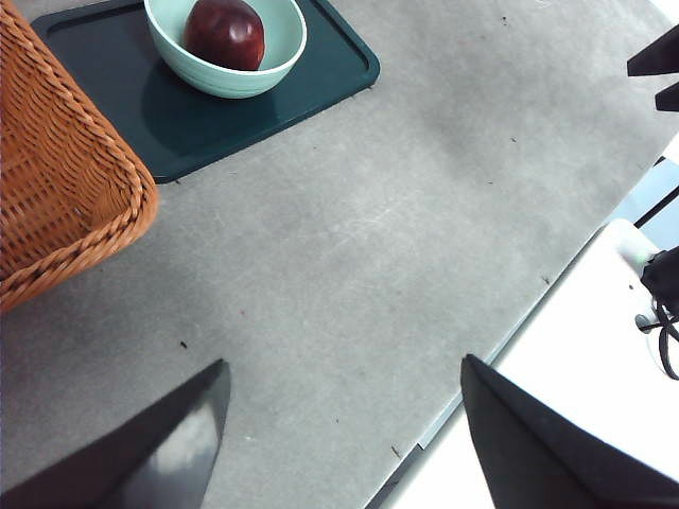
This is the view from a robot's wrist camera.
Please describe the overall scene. A grey, slightly marked surface fills most of the view, with part of a brown woven container at the left and a dark tray holding a pale bowl near the top. A round, dark red item rests inside the bowl. Dark gripper fingers appear at the bottom, and a white surface with a black cable is visible at the right.
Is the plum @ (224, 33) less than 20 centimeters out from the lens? no
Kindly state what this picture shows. The picture shows a grey work surface with a woven basket, a dark tray and a light-coloured bowl containing a dark red, fruit-like object, viewed from above a gripper.
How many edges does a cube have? A cube has twelve edges.
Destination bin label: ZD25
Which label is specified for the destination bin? The label specified for the destination bin is ZD25.
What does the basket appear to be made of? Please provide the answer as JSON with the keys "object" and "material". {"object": "basket", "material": "woven wicker or a similar wicker-like material"}
